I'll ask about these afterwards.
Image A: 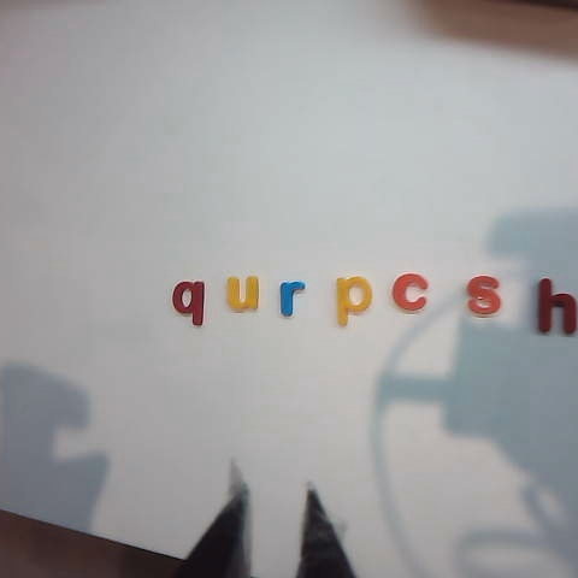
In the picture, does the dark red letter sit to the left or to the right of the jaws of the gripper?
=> right
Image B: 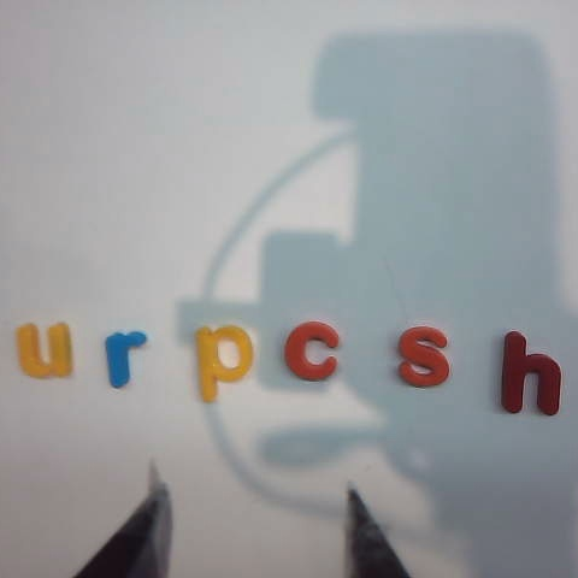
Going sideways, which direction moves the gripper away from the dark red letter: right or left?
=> left
